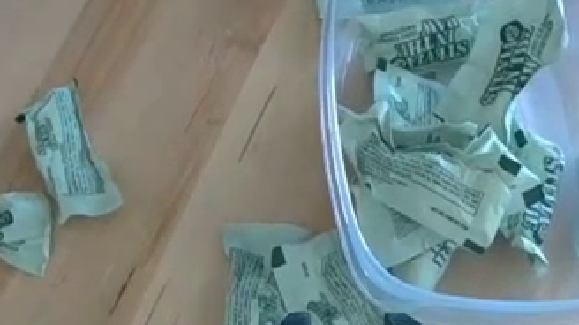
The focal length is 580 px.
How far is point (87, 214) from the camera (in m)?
0.19
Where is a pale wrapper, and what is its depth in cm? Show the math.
Position in the image: (83, 189)
Opposite edges: (37, 168), (92, 147)
Apparent size = √((92 − 37)² + (168 − 147)²) = 59 px
Physical size ≈ 2.0 cm
Distance = focal length × physical size ÷ apparent size = 580 × 2.0 ÷ 59 = 19.7 cm
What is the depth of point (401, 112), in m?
0.20
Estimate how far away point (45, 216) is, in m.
0.19
